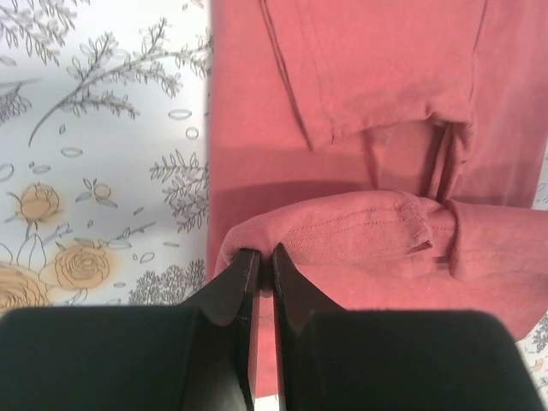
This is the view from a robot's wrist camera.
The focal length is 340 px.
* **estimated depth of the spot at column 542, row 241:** 200 millimeters
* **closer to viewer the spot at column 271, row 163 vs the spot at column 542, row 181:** The spot at column 271, row 163
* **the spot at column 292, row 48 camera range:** 173 millimeters
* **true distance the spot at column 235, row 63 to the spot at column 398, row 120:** 95 millimeters
